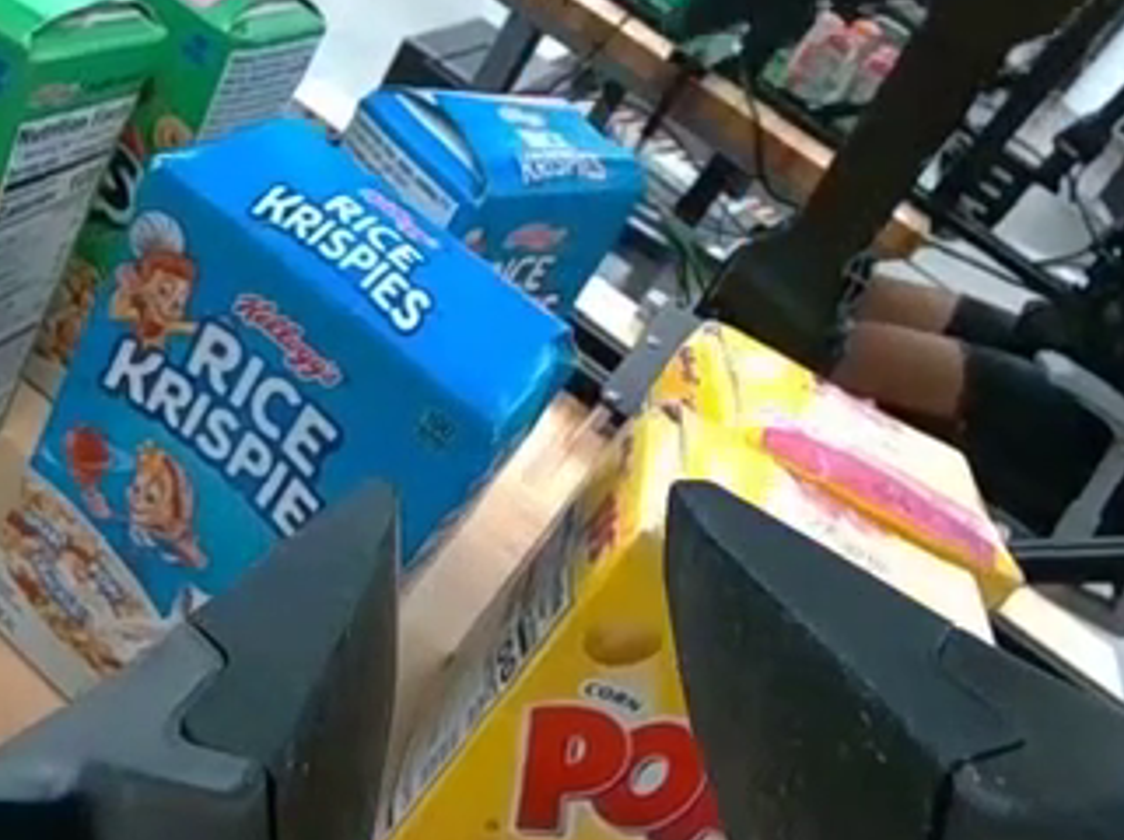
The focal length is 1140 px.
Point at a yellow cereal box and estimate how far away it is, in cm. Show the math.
Pixel: (754, 393)
Opposite edges: (682, 352), (1002, 545)
Apparent size = sqrt((1002 - 682)**2 + (545 - 352)**2) = 374 px
True size ~ 7.1 cm
Depth = focal length * true size / apparent size = 1140 * 7.1 / 374 = 21.6 cm
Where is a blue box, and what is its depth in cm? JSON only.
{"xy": [316, 358], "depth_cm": 18.8}
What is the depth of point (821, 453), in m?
0.214
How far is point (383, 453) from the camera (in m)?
0.187
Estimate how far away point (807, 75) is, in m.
1.772
